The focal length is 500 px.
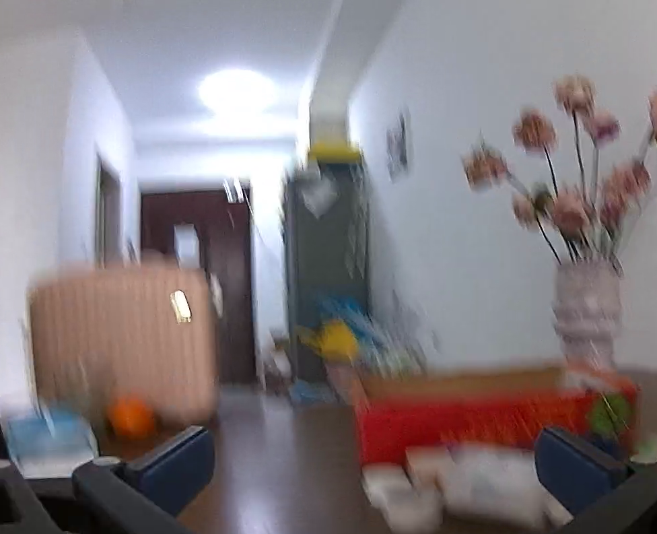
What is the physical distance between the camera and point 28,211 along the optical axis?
2624 mm

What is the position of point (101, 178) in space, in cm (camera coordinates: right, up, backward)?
(-189.9, 76.2, -386.6)

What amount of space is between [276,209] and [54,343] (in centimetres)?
449.0

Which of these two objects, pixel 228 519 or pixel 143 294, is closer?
pixel 228 519

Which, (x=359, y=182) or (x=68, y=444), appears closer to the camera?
(x=68, y=444)

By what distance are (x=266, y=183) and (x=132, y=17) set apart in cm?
253.1

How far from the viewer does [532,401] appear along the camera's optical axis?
489 mm

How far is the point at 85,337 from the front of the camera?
69.6 centimetres

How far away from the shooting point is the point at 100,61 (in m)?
3.28

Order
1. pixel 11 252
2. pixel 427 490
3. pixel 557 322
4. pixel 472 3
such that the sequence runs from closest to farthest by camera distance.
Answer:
pixel 427 490
pixel 557 322
pixel 472 3
pixel 11 252

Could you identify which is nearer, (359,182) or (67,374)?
(67,374)

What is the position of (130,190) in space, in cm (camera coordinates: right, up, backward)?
(-194.4, 76.4, -464.2)

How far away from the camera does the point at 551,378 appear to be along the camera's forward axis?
70.6 centimetres

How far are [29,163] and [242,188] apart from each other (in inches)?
103.83

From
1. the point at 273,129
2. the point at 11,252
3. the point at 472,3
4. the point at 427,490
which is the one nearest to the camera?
the point at 427,490

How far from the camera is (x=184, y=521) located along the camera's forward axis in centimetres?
37.7

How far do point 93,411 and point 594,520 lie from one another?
2.291 ft

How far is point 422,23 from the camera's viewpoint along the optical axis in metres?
2.28

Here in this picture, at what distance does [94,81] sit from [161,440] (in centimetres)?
344.7

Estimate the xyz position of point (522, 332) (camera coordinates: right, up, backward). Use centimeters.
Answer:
(62.1, -20.8, -152.6)

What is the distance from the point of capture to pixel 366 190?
11.287ft

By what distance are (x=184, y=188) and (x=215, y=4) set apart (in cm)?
249.2

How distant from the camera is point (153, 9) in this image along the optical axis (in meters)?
2.75
